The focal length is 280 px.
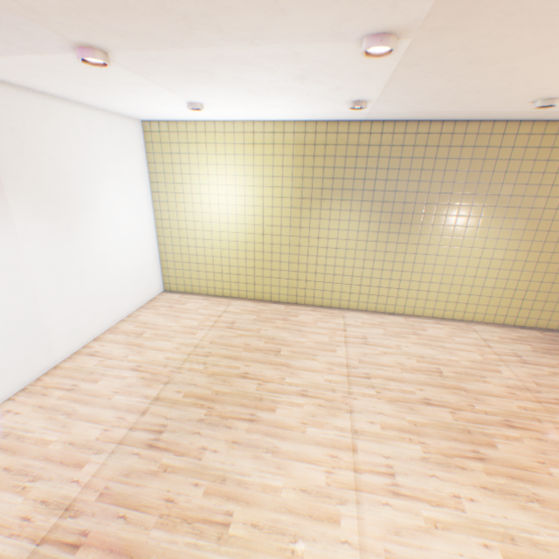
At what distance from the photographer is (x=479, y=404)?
4.41 meters

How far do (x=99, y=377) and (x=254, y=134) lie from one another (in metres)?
5.79

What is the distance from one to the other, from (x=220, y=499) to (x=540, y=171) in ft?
26.0

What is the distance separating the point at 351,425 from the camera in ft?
13.1

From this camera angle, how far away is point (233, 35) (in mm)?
2340

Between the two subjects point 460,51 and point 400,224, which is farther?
point 400,224

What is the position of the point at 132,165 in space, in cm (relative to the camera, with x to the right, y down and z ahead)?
(-341, -264, 648)

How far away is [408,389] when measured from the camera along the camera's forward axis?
4.68 meters

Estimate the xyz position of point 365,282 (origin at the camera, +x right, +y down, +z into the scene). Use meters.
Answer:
(2.19, 0.08, 7.10)

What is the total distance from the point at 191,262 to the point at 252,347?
3.36 metres

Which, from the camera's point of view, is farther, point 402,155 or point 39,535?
point 402,155

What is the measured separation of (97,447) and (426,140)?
25.3 ft

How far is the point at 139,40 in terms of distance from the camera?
8.15ft

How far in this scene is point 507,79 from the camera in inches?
125

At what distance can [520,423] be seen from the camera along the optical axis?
4102 mm

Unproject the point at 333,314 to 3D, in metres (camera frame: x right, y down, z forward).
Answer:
(1.36, 0.90, 7.10)

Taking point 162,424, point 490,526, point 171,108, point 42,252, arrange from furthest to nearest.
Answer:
1. point 171,108
2. point 42,252
3. point 162,424
4. point 490,526

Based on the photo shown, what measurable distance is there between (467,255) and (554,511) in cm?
480

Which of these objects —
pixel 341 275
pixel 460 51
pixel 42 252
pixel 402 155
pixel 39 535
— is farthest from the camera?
pixel 341 275

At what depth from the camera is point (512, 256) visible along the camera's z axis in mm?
6293

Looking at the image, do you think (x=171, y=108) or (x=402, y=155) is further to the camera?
(x=402, y=155)

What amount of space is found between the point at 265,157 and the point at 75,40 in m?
4.29

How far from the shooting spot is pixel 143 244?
281 inches
